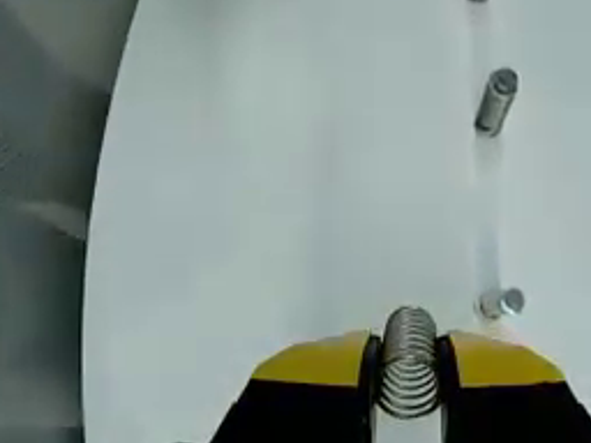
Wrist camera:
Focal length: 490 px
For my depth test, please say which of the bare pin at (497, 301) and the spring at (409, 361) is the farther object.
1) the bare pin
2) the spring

1) the bare pin

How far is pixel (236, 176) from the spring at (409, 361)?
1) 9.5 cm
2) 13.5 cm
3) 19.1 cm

3) 19.1 cm

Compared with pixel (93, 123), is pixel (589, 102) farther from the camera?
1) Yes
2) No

2) No

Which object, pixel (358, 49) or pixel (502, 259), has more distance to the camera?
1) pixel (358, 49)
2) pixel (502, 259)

1) pixel (358, 49)

